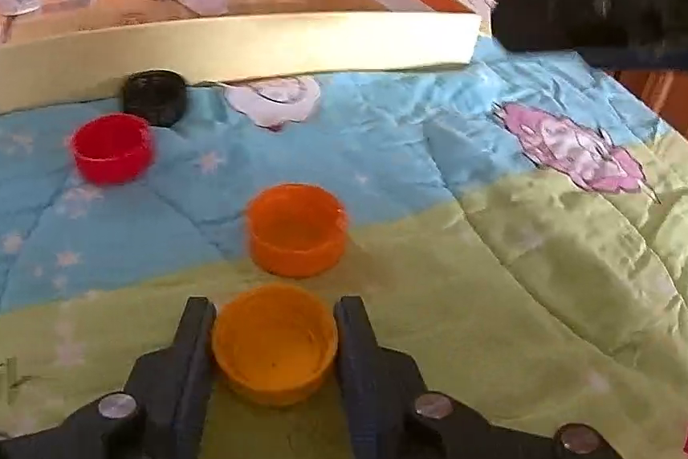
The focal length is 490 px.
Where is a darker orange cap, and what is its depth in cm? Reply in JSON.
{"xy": [299, 230], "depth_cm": 15.1}
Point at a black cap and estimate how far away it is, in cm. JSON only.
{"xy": [158, 97], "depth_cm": 19.7}
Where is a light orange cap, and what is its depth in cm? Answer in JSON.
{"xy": [274, 346], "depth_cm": 11.5}
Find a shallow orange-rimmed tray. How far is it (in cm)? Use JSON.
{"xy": [202, 73], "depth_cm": 22.1}
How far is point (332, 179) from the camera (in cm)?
18.0
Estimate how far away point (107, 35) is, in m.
0.194
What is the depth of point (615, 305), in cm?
13.8
